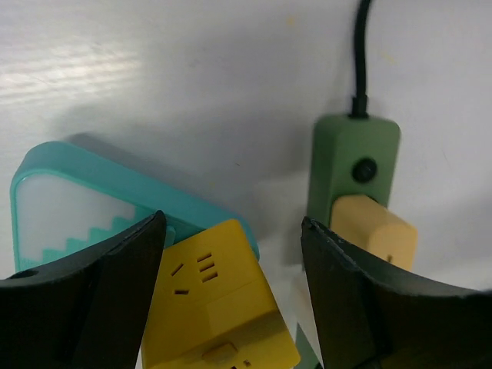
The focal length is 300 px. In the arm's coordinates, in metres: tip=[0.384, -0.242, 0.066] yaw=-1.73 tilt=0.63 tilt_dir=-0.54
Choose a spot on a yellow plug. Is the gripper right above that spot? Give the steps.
Yellow plug: pixel (363, 222)
Where the gripper would land: (232, 222)
Error right in the picture ≈ 0.071 m
Error up in the picture ≈ -0.006 m
Picture right, in the arm's axes = (cos(yaw), sin(yaw)) = (cos(-1.73), sin(-1.73)) = (-0.159, -0.987)
Picture up, in the arm's axes = (-sin(yaw), cos(yaw)) = (0.987, -0.159)
Move = error right · picture right + error up · picture up = 0.071 · (-0.159, -0.987) + (-0.006) · (0.987, -0.159) = (-0.017, -0.069) m
Target = tip + move = (0.384, -0.242) + (-0.017, -0.069) = (0.367, -0.311) m
Distance to move = √((-0.017)² + (-0.069)²) = 0.071 m
Lined up (within 0.02 m)? 0.071 ≥ 0.02, so no
